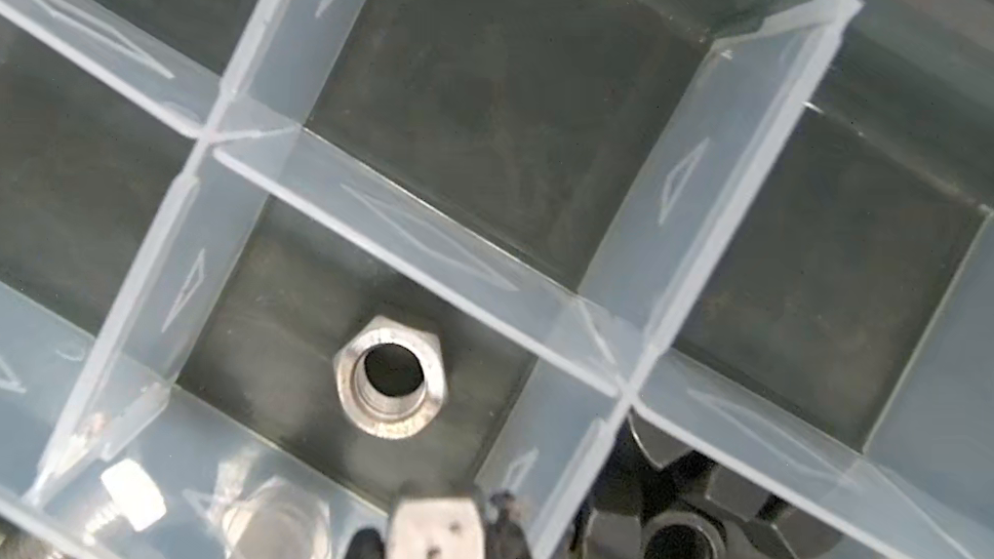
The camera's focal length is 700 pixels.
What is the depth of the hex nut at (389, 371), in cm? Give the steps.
Physical size ≈ 2.5 cm
Opposite edges: (380, 315), (400, 438)
Size in pixels = √((400 - 380)² + (438 - 315)²) = 125 px
Depth = focal length × physical size / size in pixels = 700 × 2.5 / 125 = 14.0 cm
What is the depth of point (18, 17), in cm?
10.5
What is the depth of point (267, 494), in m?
0.144
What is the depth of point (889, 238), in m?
0.152
